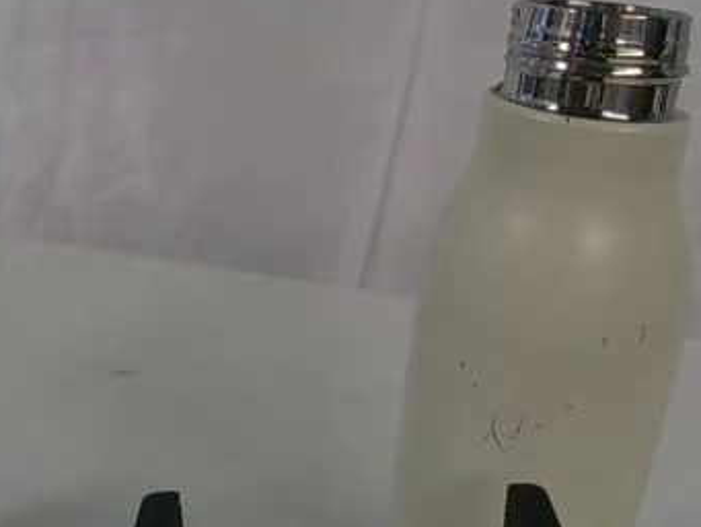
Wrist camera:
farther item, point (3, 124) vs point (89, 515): point (3, 124)
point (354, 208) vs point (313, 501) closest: point (313, 501)
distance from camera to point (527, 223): 7.8 inches
